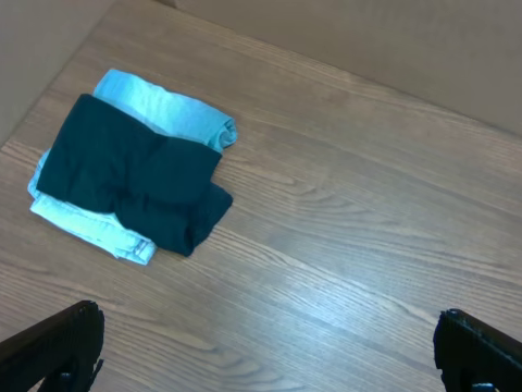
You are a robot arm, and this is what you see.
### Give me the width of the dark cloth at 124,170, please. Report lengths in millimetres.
143 millimetres.

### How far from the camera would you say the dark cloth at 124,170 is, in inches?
20.6 inches.

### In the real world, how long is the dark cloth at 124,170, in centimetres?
26.3 centimetres.

